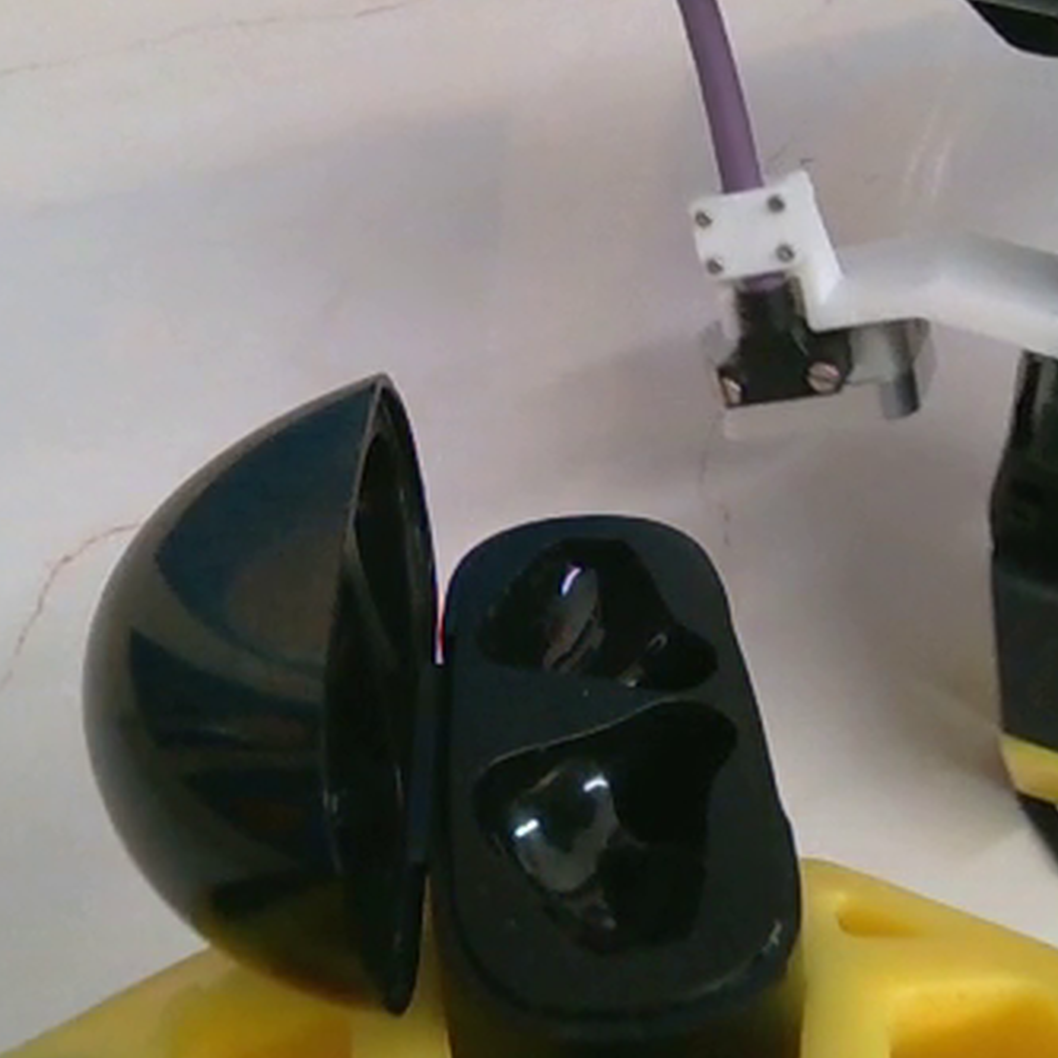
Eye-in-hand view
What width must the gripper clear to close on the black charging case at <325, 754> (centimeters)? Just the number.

4.7

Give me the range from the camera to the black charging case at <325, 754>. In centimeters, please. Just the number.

6.5

